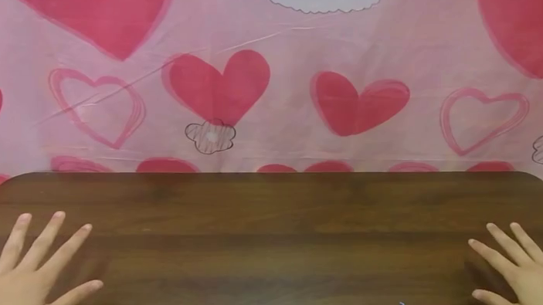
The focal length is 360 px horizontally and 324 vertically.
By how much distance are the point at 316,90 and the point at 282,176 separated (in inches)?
8.27

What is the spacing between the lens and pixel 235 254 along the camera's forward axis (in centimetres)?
54.5

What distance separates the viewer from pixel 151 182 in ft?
2.232

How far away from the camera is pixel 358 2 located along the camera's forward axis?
43.7cm

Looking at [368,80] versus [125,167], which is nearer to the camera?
[368,80]

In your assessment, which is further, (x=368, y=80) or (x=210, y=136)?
(x=210, y=136)

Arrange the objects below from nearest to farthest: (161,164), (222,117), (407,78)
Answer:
(407,78)
(222,117)
(161,164)

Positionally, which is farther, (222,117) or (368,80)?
(222,117)

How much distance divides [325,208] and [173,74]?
0.340 metres

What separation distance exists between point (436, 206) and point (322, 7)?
0.419m

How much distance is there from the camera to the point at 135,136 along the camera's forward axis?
2.107ft

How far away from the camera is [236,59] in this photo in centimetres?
52.6

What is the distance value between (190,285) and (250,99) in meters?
0.312

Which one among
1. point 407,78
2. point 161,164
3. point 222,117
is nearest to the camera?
point 407,78

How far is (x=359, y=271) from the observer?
51.3 cm

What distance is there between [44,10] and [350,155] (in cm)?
51.5

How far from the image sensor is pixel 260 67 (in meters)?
0.532

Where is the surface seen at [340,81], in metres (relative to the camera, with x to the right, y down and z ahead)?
(0.105, -0.119, 0.530)

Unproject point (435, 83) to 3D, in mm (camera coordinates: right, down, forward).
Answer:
(254, -120, 525)

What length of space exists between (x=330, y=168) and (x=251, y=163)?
15.0 cm

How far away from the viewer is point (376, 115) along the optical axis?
1.882 ft

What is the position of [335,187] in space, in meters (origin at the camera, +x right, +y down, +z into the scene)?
(0.119, 0.070, 0.653)

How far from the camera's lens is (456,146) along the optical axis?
625mm
